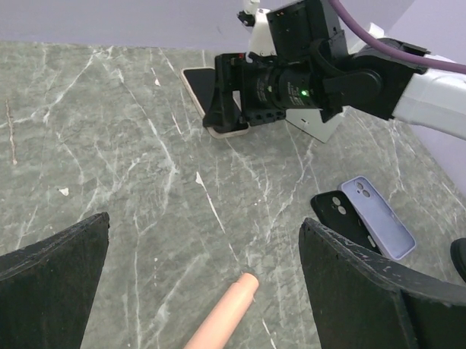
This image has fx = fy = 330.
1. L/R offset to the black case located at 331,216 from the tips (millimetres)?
Right by 189 mm
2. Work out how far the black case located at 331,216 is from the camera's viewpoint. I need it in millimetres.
525 mm
